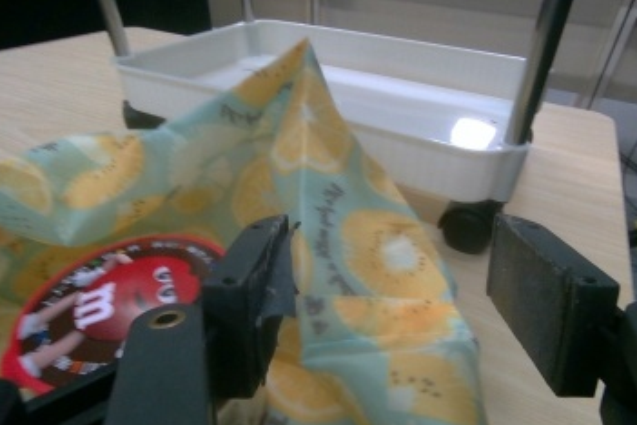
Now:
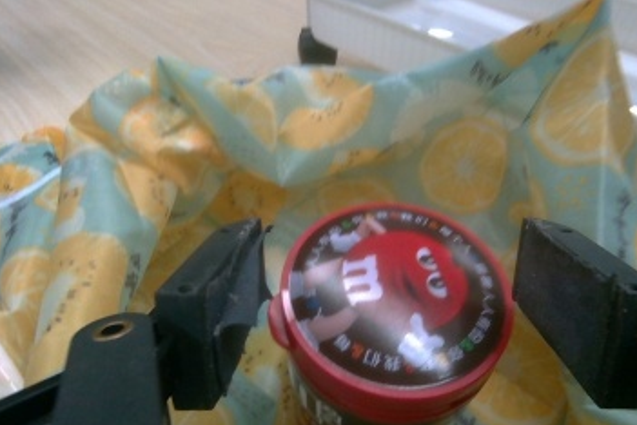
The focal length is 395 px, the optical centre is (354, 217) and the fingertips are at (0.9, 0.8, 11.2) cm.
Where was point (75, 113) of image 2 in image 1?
out of view
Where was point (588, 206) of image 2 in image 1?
[295, 201]
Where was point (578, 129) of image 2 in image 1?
[291, 145]
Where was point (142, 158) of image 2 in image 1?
out of view
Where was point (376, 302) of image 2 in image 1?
[104, 320]
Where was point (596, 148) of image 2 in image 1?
[299, 156]
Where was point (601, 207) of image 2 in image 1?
[302, 200]
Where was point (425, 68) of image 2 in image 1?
[181, 117]
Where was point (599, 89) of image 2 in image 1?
[302, 111]
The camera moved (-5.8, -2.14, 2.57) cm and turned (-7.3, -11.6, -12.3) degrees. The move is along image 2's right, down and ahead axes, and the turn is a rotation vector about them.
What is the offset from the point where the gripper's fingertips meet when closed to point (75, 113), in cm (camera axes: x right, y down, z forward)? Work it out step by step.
Match in image 1: out of view, so can't triangulate
Depth by eye ~ 15.1 cm
Right of the camera = (x - centre x) * depth / focal length = (75 - 354) * 15.1 / 395 = -10.7 cm
Down from the camera = (y - centre y) * depth / focal length = (113 - 217) * 15.1 / 395 = -4.0 cm
From the fingertips = (right, down, depth) - fingertips = (-10.7, -4.0, 15.1) - (0.9, 0.8, 11.2) = (-11.6, -4.8, 3.9) cm
Between the fingers? no
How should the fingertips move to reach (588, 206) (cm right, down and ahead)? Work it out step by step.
Match in image 1: (295, 201)
Lens distortion: small
Without the rotation = (295, 201) rotated by (7.3, 11.6, 12.3) degrees = (385, 147)
Shift in x = 385 - 588 = -203 px
Pixels from centre = 385 - 354 = 31 px
Depth = (focal length * move right - pixels from centre * move ahead) / shift = (395 * (-5.8) - 31 * 2.57) / (-203) = (-2291 - 79.67) / (-203) = -2370.67 / (-203) = 11.7 cm
Right of the camera = (x - centre x) * depth / focal length = (588 - 354) * 11.7 / 395 = 6.9 cm
Down from the camera = (y - centre y) * depth / focal length = (206 - 217) * 11.7 / 395 = -0.3 cm
From the fingertips = (right, down, depth) - fingertips = (6.9, -0.3, 11.7) - (0.9, 0.8, 11.2) = (6.0, -1.1, 0.5) cm
Between the fingers? no
